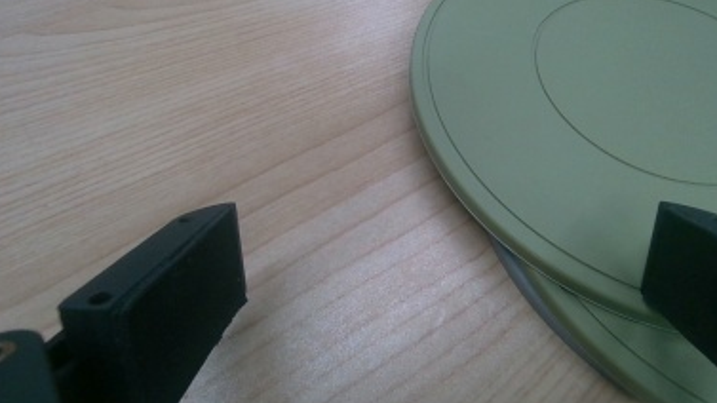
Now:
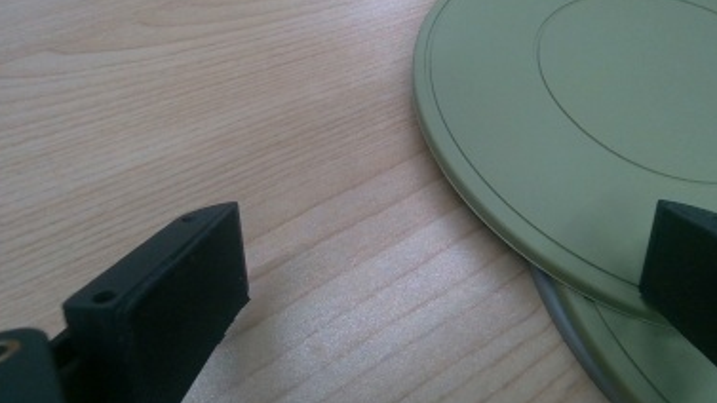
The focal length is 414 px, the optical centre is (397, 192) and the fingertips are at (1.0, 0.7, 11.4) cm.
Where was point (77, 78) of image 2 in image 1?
[52, 57]
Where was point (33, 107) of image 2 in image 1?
[10, 83]
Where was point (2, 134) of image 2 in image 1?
out of view
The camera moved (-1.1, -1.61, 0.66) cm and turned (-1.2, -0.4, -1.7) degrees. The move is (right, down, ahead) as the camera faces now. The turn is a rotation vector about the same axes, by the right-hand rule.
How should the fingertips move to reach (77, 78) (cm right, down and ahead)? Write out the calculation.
In image 1: (52, 57)
Lens distortion: small
Corrected for the turn = (52, 57) rotated by (1.2, 0.4, 1.7) degrees = (59, 38)
Parallax in y = 38 - 78 = -40 px
Pixels from centre = 38 - 192 = -154 px
Depth = (focal length * move down - pixels from centre * move ahead) / parallax = (414 * (-1.61) - (-154) * 0.66) / (-40) = (-666.54 - (-101.64)) / (-40) = -564.9 / (-40) = 14.1 cm
Right of the camera ≈ -11.1 cm
Down from the camera ≈ -3.9 cm
Offset = (right, down, depth) - fingertips = (-11.1, -3.9, 14.1) - (1.0, 0.7, 11.4) = (-12.1, -4.6, 2.7) cm
Between the fingers? no
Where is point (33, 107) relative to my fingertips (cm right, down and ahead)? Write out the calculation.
In image 1: (10, 83)
Lens distortion: small
Corrected for the turn = (10, 83) rotated by (1.2, 0.4, 1.7) degrees = (17, 63)
Parallax in y = 63 - 107 = -44 px
Pixels from centre = 63 - 192 = -129 px
Depth = (focal length * move down - pixels from centre * move ahead) / parallax = (414 * (-1.61) - (-129) * 0.66) / (-44) = (-666.54 - (-85.14)) / (-44) = -581.4 / (-44) = 13.2 cm
Right of the camera = (x - centre x) * depth / focal length = (33 - 397) * 13.2 / 414 = -11.6 cm
Down from the camera = (y - centre y) * depth / focal length = (107 - 192) * 13.2 / 414 = -2.7 cm
Offset = (right, down, depth) - fingertips = (-11.6, -2.7, 13.2) - (1.0, 0.7, 11.4) = (-12.6, -3.4, 1.8) cm
Between the fingers? no
